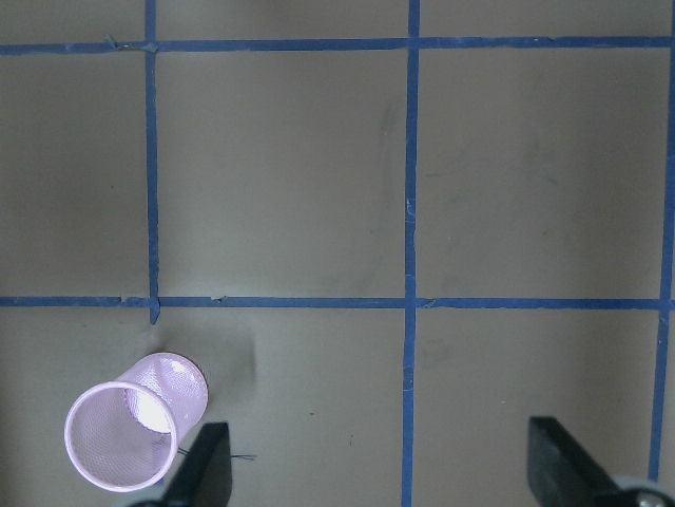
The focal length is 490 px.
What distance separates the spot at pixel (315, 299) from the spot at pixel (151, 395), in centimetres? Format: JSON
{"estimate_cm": 16.6}
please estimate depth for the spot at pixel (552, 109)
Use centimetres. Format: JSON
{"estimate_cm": 44.9}
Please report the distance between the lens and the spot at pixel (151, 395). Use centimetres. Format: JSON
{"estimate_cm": 38.1}
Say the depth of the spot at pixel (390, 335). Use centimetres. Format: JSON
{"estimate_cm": 47.1}
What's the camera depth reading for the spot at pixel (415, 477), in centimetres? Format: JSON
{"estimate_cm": 48.2}
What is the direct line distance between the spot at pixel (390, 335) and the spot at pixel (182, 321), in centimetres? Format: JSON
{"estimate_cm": 20.2}
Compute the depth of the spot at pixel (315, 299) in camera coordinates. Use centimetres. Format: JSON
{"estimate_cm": 47.0}
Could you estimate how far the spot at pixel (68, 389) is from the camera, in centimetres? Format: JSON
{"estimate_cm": 48.6}
